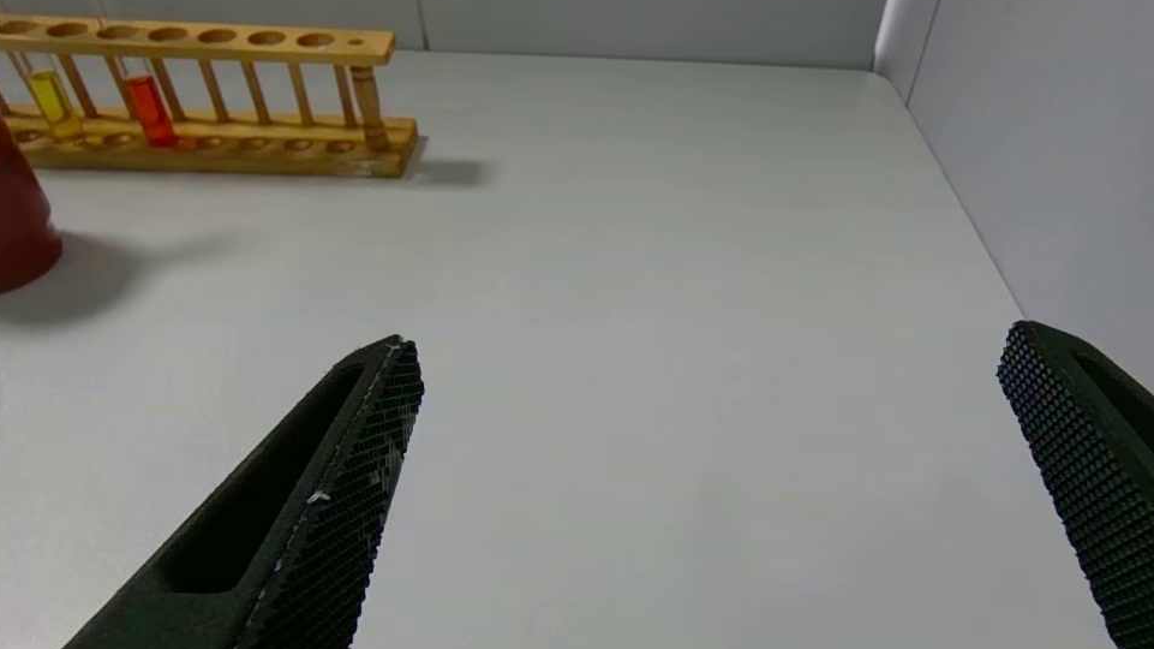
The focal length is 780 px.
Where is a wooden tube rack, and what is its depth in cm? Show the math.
Position in the image: (353, 143)
Opposite edges: (199, 170), (204, 22)
Size in pixels = √((204 − 199)² + (170 − 22)²) = 148 px
Physical size ≈ 9.3 cm
Distance from the camera = focal length × physical size ÷ size in pixels = 780 × 9.3 ÷ 148 = 49.0 cm
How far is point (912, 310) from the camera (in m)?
0.460
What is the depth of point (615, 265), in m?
0.476
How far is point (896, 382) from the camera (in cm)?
41.3
